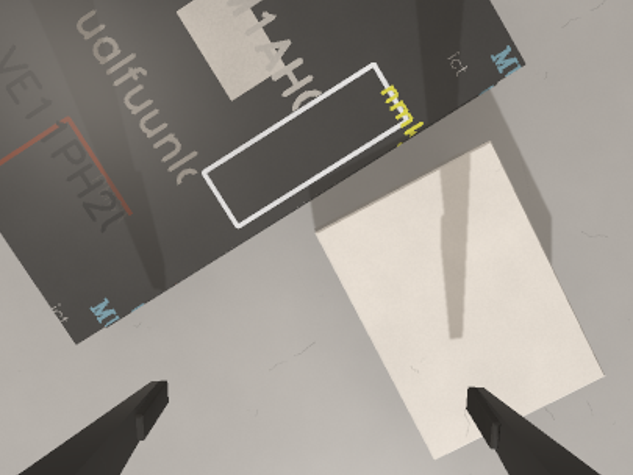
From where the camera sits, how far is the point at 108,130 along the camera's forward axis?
0.451 ft

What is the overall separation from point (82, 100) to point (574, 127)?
17.6 cm

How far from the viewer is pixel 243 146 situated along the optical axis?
0.138 m

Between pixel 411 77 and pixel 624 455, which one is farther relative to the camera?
pixel 624 455

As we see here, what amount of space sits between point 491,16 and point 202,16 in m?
0.093

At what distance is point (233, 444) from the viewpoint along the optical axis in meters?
0.167

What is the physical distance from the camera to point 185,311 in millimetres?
164

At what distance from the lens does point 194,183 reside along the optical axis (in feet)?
0.455

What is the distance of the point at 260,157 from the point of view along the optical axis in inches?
5.45

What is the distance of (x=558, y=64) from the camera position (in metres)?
0.159

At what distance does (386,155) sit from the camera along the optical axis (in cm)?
16.1

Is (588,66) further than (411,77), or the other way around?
(588,66)

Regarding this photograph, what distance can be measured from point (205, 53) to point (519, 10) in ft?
0.381

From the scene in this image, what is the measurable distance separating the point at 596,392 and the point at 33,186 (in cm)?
22.2

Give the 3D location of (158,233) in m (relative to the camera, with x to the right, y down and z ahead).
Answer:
(-0.053, -0.001, 0.140)

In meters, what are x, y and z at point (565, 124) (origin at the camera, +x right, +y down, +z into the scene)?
(0.094, -0.043, 0.161)
